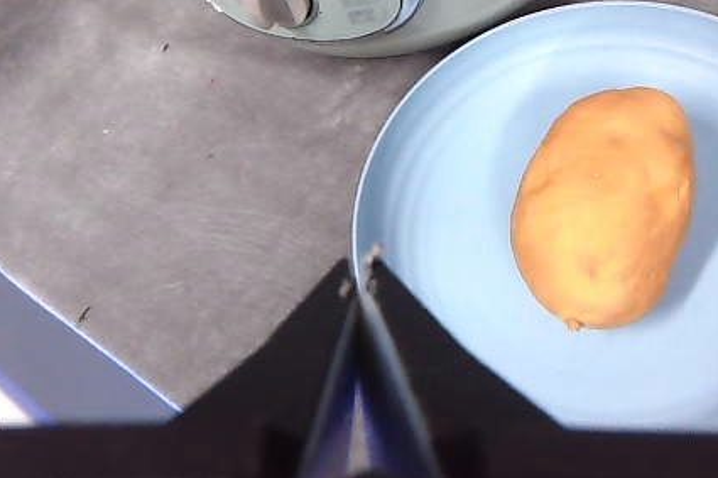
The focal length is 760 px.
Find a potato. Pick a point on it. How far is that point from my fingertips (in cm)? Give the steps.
Where the fingertips would meet: pixel (359, 278), depth ≈ 13.4 cm
Potato: pixel (603, 201), depth ≈ 26.5 cm
Forward = object depth - fingertip depth = 26.5 - 13.4 = 13.1 cm
Right of the fingertips ≈ 8.5 cm
Down from the fingertips ≈ -0.1 cm
Distance = √(forward² + right² + down²) = √(13.1² + 8.5² + (-0.1)²) = 15.6 cm
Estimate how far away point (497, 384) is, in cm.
8.9
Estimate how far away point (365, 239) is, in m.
0.336
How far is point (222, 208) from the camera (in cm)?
39.0
